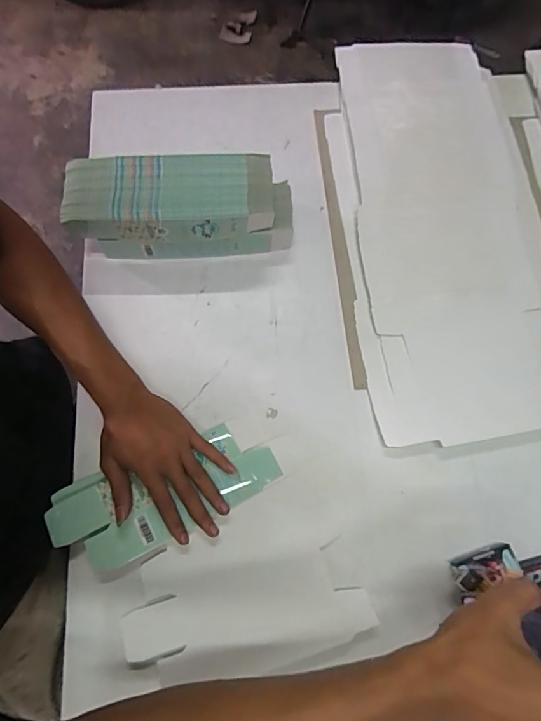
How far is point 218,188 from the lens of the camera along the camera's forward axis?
525 mm

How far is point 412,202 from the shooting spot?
62.4 cm

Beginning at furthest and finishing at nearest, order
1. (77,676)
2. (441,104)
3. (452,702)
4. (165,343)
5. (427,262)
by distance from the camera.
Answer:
(441,104)
(427,262)
(165,343)
(77,676)
(452,702)

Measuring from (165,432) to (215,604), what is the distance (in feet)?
0.602

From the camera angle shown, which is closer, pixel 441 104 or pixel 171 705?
pixel 171 705

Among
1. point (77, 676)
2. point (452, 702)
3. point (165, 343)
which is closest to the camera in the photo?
point (452, 702)

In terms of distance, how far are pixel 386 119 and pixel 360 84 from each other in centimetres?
8.1

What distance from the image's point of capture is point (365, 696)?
11.64 inches

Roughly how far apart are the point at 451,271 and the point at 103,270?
1.506ft

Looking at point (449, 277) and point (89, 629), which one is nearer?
point (89, 629)

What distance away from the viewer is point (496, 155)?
25.87 inches

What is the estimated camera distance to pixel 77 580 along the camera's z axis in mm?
442

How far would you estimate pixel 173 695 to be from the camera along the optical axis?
314 millimetres

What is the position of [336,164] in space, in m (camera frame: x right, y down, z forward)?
(0.095, -0.286, 0.660)

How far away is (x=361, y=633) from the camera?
16.91 inches

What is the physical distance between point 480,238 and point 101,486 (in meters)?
0.564

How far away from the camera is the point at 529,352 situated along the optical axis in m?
0.567

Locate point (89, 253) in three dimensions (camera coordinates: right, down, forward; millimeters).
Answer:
(-246, -144, 585)

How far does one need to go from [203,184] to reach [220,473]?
0.339 metres

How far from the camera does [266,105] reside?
70.4cm

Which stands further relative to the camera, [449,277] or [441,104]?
[441,104]

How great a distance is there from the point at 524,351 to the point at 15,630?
0.668 metres

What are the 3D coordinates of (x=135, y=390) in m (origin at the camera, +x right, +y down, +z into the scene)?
(-0.151, 0.034, 0.477)
